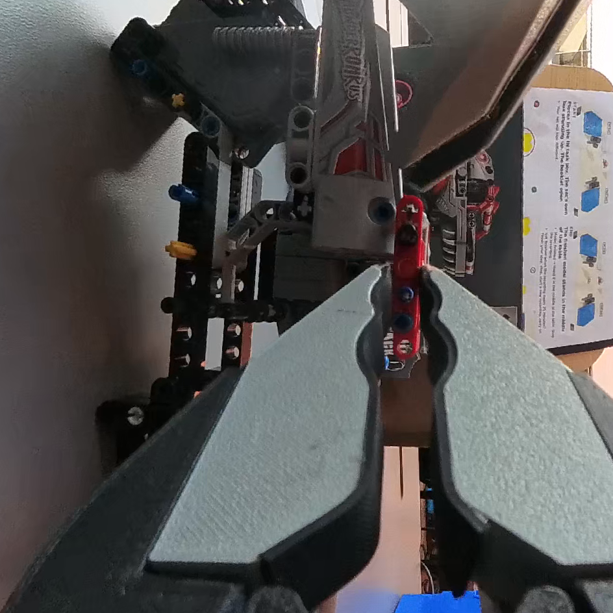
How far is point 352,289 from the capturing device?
0.12 m

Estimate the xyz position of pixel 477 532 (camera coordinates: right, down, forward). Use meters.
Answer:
(0.023, 0.030, 0.064)

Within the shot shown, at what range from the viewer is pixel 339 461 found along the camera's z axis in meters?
0.08

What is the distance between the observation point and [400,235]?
14.4 centimetres

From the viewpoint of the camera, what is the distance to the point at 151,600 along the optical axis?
0.210ft

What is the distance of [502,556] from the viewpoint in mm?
63

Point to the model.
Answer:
(256, 169)

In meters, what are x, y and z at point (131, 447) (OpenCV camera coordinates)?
(-0.048, 0.042, 0.165)

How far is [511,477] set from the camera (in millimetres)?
70

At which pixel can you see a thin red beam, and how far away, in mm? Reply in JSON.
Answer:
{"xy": [406, 257], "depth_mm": 144}

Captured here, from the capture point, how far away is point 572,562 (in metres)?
0.06

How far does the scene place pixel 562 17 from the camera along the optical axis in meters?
0.14
